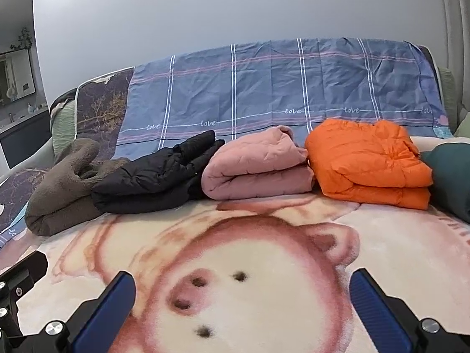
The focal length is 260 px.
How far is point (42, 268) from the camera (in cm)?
12.6
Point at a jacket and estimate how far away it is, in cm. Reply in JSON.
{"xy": [164, 178], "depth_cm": 45.5}
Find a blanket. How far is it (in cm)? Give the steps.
Location: (264, 163)
Edges: (205, 168), (307, 157)
Apparent span = sqrt((307 - 205)**2 + (168 - 157)**2) = 103 px
Physical span ~ 19.6 cm
Distance from the camera = focal length * physical span / apparent span = 260 * 19.6 / 103 = 49.5 cm
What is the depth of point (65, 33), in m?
1.13
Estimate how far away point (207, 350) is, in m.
0.24
